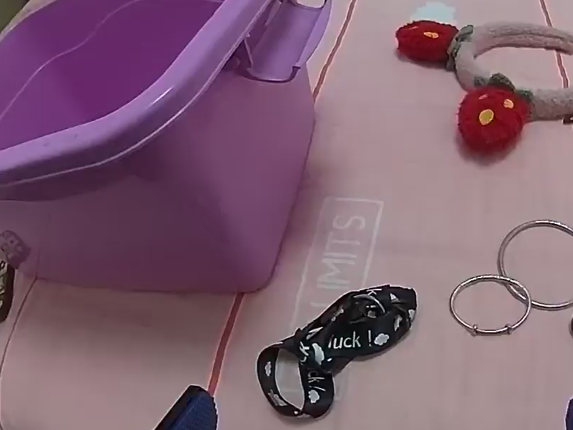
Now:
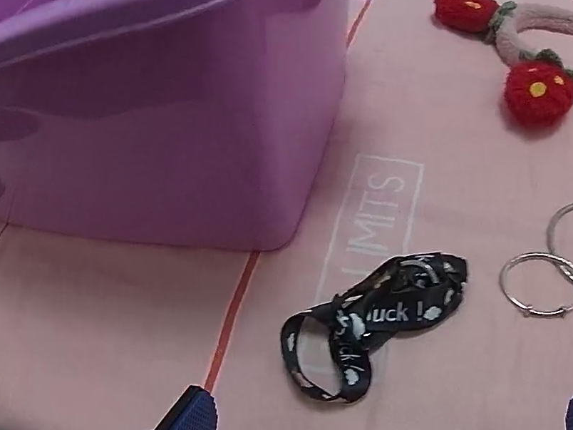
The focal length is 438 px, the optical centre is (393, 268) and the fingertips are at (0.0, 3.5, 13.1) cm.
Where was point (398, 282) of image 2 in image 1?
[354, 314]
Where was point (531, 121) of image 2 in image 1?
[483, 147]
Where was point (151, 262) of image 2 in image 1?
[158, 305]
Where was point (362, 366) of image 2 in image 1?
[324, 387]
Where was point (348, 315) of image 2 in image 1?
[309, 345]
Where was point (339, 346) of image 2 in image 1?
[307, 370]
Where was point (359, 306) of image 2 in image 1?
[320, 336]
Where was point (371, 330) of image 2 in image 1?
[332, 356]
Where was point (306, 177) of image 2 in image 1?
[277, 225]
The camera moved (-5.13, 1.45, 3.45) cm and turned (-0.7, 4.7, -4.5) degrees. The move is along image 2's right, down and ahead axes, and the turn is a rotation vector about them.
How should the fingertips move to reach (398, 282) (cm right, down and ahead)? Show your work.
Same point in image 1: (354, 314)
Lens distortion: small
Corrected for the turn = (354, 314) rotated by (0.7, -4.7, 4.5) degrees = (314, 304)
Shift in x = 314 - 398 = -84 px
Pixels from centre = 314 - 393 = -79 px
Depth = (focal length * move right - pixels from centre * move ahead) / shift = (438 * (-5.13) - (-79) * 3.45) / (-84) = (-2246.94 - (-272.55)) / (-84) = -1974.39 / (-84) = 23.5 cm
Right of the camera = (x - centre x) * depth / focal length = (398 - 393) * 23.5 / 438 = 0.3 cm
Down from the camera = (y - centre y) * depth / focal length = (282 - 268) * 23.5 / 438 = 0.8 cm
Offset = (right, down, depth) - fingertips = (0.3, 0.8, 23.5) - (0.0, 3.5, 13.1) = (0.3, -2.7, 10.4) cm
Between the fingers? no
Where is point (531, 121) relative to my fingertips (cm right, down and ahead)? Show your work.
Same point in image 1: (483, 147)
Lens distortion: too large to triangulate
Estimated depth ≈ 30.1 cm
Right of the camera ≈ 10.2 cm
Down from the camera ≈ -10.9 cm
Offset = (right, down, depth) - fingertips = (10.2, -10.9, 30.1) - (0.0, 3.5, 13.1) = (10.2, -14.4, 17.0) cm
Between the fingers? no
